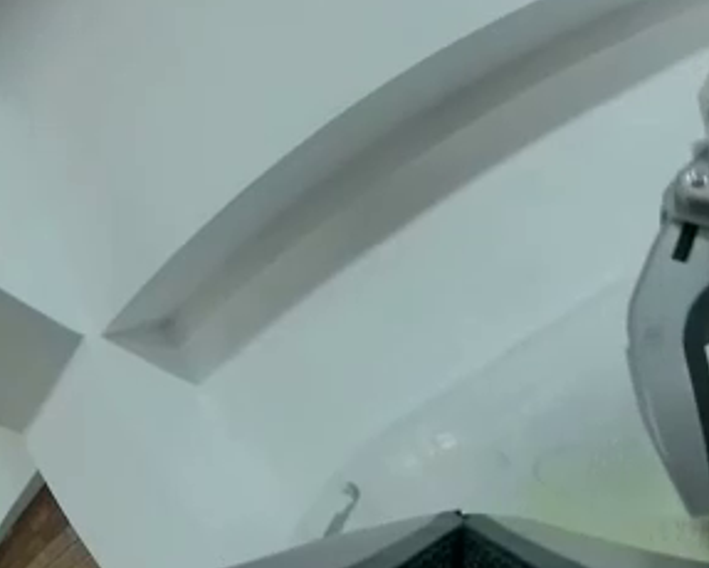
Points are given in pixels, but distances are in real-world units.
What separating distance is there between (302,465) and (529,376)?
48.2 centimetres

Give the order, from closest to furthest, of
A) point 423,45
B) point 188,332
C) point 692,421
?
point 692,421 < point 423,45 < point 188,332

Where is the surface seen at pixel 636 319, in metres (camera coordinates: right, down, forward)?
(0.103, 0.012, 0.111)

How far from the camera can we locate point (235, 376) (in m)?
0.75

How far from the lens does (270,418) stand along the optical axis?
73.5cm

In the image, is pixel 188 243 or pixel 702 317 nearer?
pixel 702 317

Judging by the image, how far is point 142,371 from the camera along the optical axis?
0.70 metres

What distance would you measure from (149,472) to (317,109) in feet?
2.29

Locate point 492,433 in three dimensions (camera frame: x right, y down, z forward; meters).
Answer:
(0.229, 0.259, 0.575)

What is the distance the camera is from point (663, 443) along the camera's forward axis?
90 mm

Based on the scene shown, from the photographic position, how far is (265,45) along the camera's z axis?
1.743 ft

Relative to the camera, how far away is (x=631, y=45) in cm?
52.9

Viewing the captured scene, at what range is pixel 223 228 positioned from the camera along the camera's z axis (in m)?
0.63

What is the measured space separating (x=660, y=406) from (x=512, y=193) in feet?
1.87

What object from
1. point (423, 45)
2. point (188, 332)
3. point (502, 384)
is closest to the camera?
point (423, 45)

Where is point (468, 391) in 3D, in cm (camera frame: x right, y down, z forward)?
(19.5, 19.1, 61.7)

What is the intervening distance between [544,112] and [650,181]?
233 millimetres

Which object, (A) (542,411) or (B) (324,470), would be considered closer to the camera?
(A) (542,411)

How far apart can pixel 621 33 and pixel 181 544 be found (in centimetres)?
133.4

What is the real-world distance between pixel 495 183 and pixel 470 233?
0.10 metres

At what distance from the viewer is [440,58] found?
1.648 ft

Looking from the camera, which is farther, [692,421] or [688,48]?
[688,48]

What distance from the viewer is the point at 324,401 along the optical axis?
70.1 centimetres
